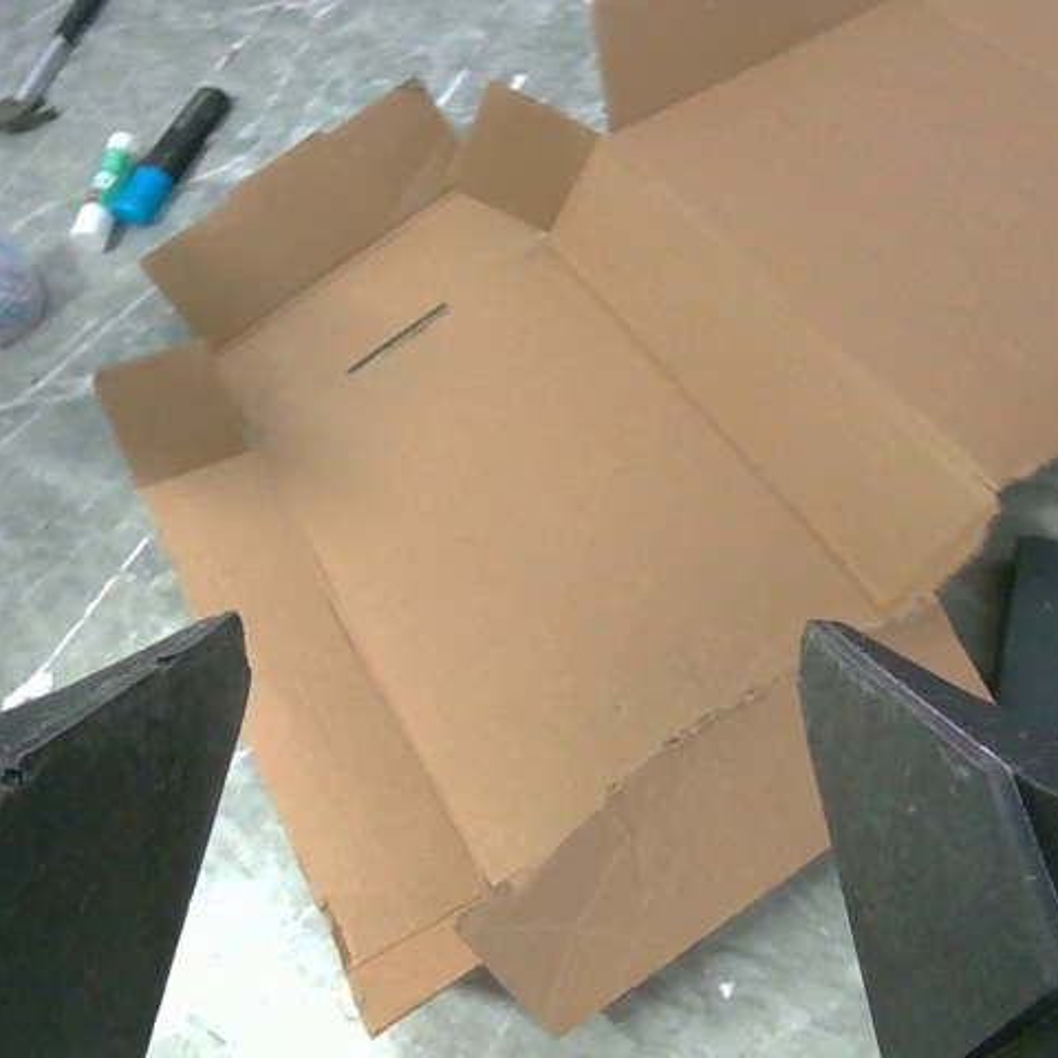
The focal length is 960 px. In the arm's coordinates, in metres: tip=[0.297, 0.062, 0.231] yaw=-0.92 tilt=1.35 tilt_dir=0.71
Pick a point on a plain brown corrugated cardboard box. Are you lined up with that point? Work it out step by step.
Plain brown corrugated cardboard box: at (602, 408)
Going straight down, the gripper lands at: (692, 823)
Gap right in the image ≈ -0.038 m
Gap up in the image ≈ 0.192 m
Image right, in the arm's axes = (cos(yaw), sin(yaw)) = (cos(-0.92), sin(-0.92)) = (0.606, -0.796)
Image up, in the arm's axes = (-sin(yaw), cos(yaw)) = (0.796, 0.606)
Move = gap right × image right + gap up × image up = -0.038 × (0.606, -0.796) + 0.192 × (0.796, 0.606) = (0.130, 0.147) m
Goal = tip + move = (0.297, 0.062) + (0.130, 0.147) = (0.427, 0.209) m
Length of the move = √(0.130² + 0.147²) = 0.196 m
Lined up (within 0.02 m)? 0.196 ≥ 0.02, so no
